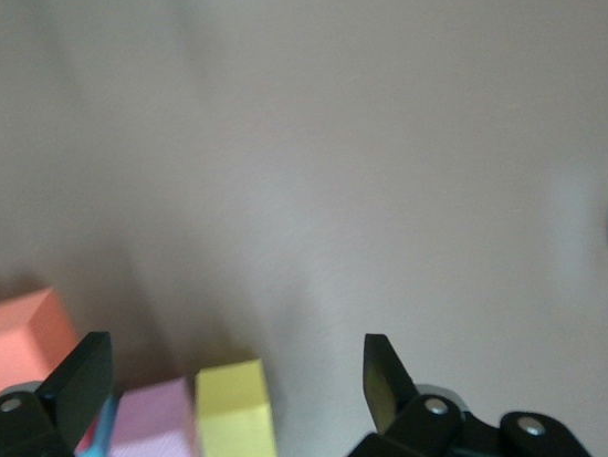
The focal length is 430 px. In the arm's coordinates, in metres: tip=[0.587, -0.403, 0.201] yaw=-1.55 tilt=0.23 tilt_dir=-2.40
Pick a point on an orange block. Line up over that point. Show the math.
Orange block: pixel (16, 341)
Where the gripper would land: (214, 208)
Offset right in the image ~ -0.150 m
Offset up in the image ~ -0.075 m
Image right, in the arm's axes = (cos(yaw), sin(yaw)) = (cos(-1.55), sin(-1.55)) = (0.021, -1.000)
Image up, in the arm's axes = (-sin(yaw), cos(yaw)) = (1.000, 0.021)
Move = offset right * image right + offset up * image up = -0.150 * (0.021, -1.000) + (-0.075) * (1.000, 0.021) = (-0.078, 0.148) m
New position = tip + move = (0.587, -0.403) + (-0.078, 0.148) = (0.509, -0.255) m
Length of the move = sqrt((-0.078)**2 + 0.148**2) = 0.167 m
Lined up already (within 0.02 m)? 0.167 >= 0.02, so no
